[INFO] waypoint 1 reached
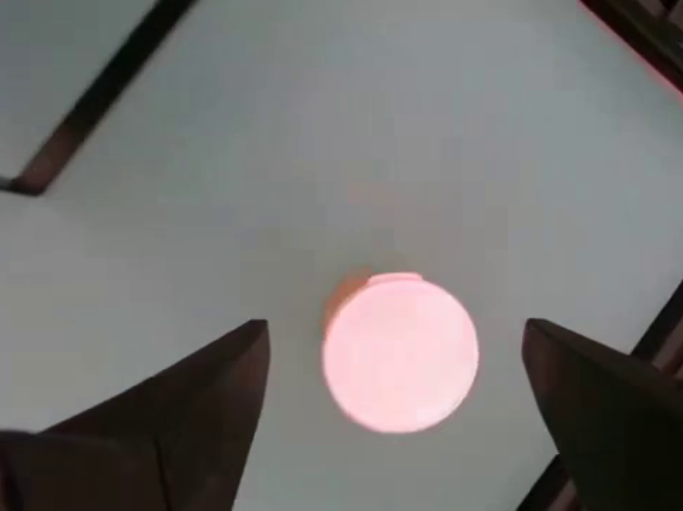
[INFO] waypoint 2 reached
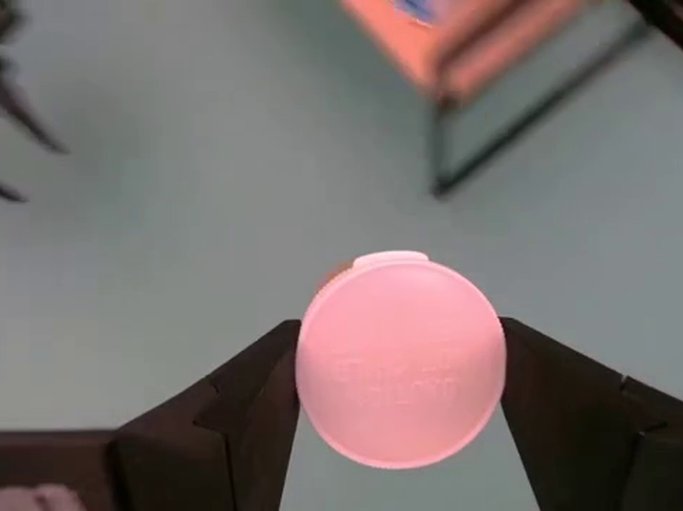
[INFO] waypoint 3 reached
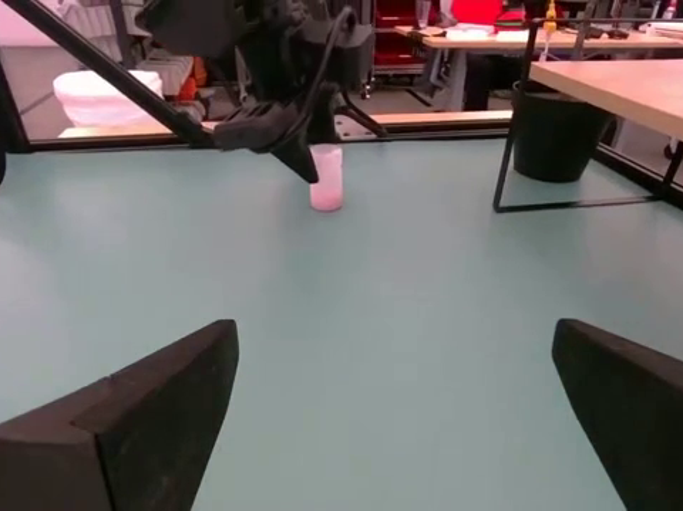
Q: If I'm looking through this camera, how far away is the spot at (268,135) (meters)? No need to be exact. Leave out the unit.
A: 0.35
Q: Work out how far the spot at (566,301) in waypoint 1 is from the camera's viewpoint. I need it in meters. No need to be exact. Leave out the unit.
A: 0.21
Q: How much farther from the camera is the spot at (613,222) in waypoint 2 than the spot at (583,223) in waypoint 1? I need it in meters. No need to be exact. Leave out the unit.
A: 0.11
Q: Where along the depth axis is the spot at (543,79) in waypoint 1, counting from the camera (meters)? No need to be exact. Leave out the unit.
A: 0.21
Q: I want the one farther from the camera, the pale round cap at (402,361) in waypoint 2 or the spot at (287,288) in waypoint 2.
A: spot at (287,288) in waypoint 2
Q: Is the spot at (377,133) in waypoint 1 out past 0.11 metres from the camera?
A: yes
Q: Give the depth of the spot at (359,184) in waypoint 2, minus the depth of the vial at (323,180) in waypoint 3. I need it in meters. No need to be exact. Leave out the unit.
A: -0.10
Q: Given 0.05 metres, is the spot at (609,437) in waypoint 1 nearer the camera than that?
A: no
